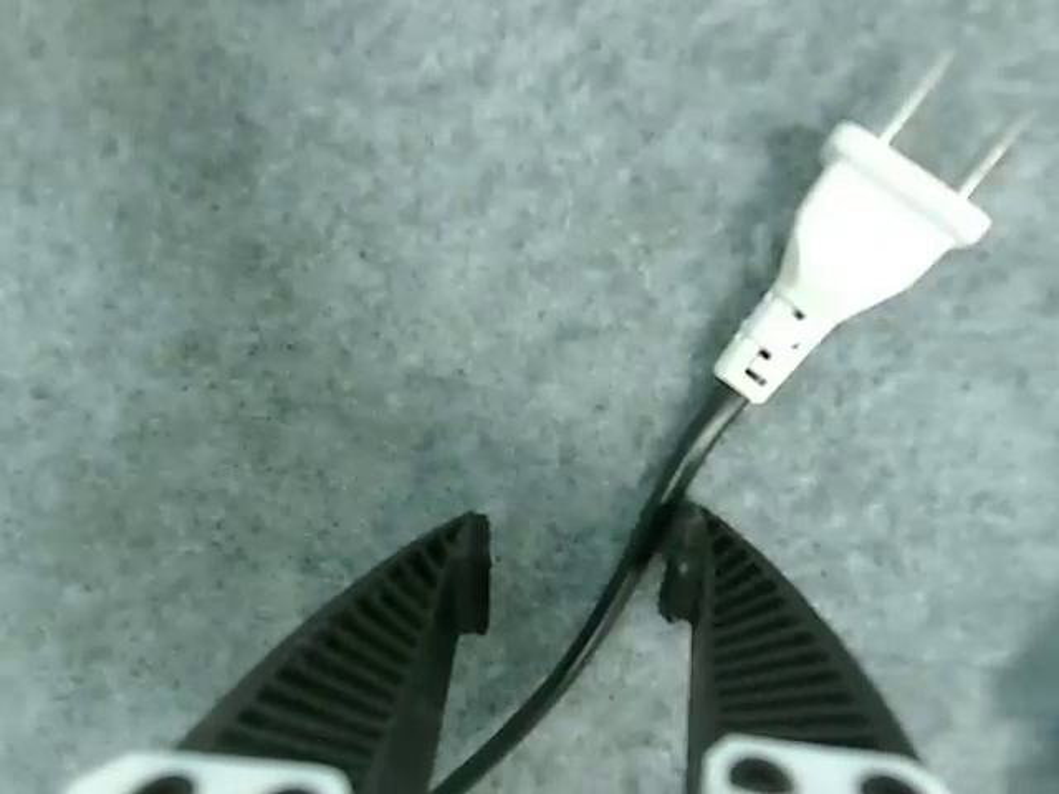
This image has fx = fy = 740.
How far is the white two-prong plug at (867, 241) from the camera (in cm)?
11.5
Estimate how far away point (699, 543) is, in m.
0.113
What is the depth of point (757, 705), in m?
0.086
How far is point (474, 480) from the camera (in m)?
0.144
